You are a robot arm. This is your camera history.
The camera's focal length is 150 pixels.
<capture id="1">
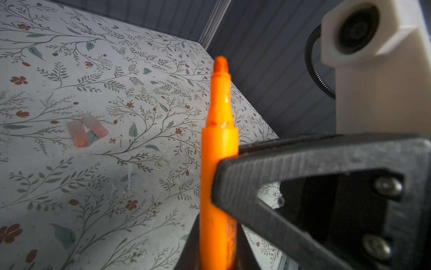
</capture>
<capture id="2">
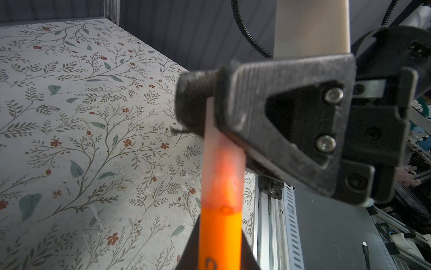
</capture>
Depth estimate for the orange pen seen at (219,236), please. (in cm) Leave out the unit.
4.9
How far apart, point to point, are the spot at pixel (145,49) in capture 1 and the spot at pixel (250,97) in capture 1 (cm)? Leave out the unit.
45.5
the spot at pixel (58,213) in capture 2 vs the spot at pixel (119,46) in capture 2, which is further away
spot at pixel (119,46) in capture 2
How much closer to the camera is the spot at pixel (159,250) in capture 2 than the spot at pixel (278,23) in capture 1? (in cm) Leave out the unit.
34.0
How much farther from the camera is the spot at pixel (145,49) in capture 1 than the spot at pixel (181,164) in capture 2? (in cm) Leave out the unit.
10.4
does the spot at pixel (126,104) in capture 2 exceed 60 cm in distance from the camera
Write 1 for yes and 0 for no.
0
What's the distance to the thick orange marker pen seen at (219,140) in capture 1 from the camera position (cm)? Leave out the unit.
5.4
